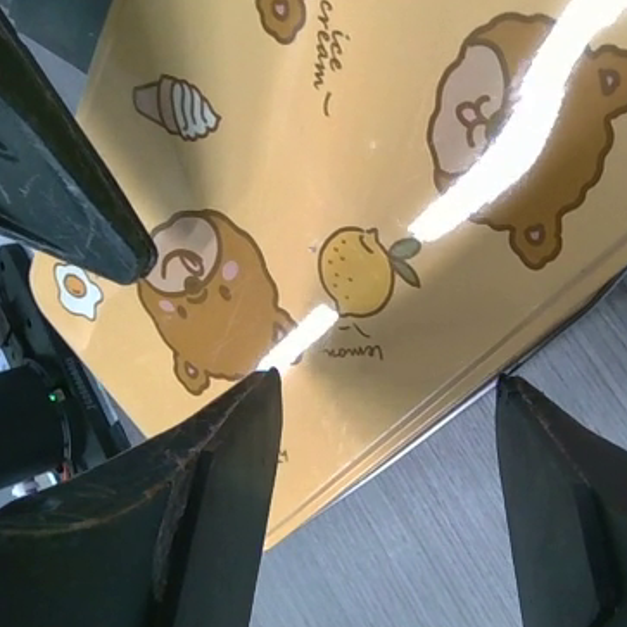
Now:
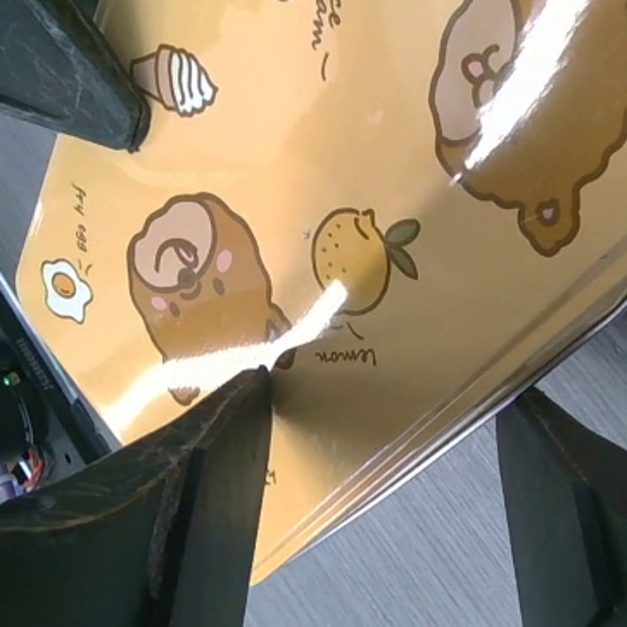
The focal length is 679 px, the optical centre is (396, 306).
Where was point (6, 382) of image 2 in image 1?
[51, 398]
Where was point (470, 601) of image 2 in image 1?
out of view
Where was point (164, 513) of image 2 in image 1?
on the gripper
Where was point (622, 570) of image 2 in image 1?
on the gripper
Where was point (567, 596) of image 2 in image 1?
on the gripper
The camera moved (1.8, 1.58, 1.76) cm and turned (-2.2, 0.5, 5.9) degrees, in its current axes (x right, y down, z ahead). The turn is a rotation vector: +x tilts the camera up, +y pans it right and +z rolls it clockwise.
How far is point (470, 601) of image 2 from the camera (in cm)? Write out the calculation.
Match in image 1: out of view, so can't triangulate
Depth by eye ~ 21.3 cm
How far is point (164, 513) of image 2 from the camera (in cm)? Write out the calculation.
Match in image 1: it moves with the camera, so can't triangulate
Depth by eye ~ 7.8 cm
